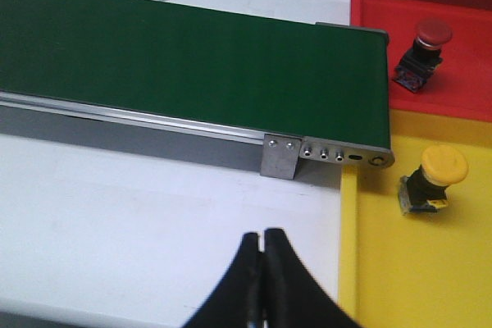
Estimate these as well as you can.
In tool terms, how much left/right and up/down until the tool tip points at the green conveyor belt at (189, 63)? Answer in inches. 2.9in left / 0.6in up
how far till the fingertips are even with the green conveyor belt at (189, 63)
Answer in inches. about 11.6in
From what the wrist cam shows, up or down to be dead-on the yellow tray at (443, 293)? down
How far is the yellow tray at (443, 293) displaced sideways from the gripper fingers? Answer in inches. 6.0in right
